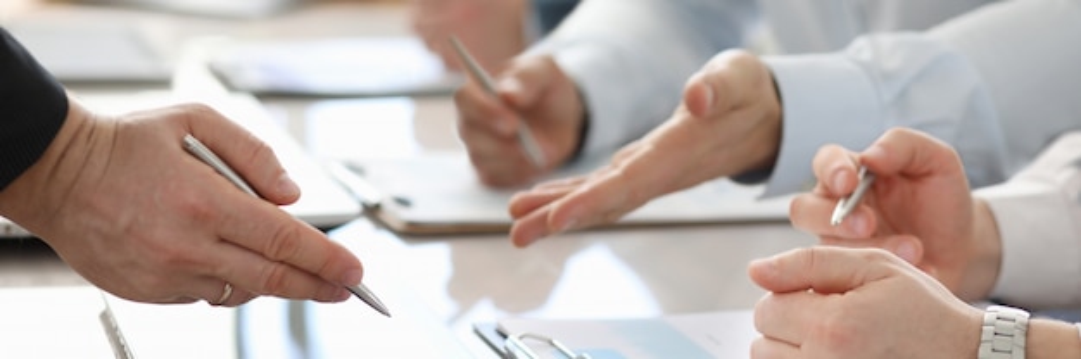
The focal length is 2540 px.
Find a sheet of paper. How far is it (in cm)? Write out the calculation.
Position in the image: (335, 68)
Opposite edges: (211, 64), (460, 76)
Span in pixels = √((460 - 211)² + (76 - 64)²) = 249 px
True span ≈ 20.6 cm
Depth = focal length × true span / span in pixels = 2540 × 20.6 / 249 = 210.1 cm
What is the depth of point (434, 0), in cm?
208.6
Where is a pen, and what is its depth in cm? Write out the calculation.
Position in the image: (249, 190)
Opposite edges: (185, 135), (389, 314)
Span in pixels = √((389 - 185)² + (314 - 135)²) = 271 px
True span ≈ 12.8 cm
Depth = focal length × true span / span in pixels = 2540 × 12.8 / 271 = 120.0 cm
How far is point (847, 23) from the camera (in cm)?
181.3
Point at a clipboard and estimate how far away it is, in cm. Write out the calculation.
Position in the image: (487, 207)
Opposite edges: (332, 173), (788, 207)
Span in pixels = √((788 - 332)² + (207 - 173)²) = 457 px
True span ≈ 28.4 cm
Depth = focal length × true span / span in pixels = 2540 × 28.4 / 457 = 157.8 cm
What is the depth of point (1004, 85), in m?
1.575
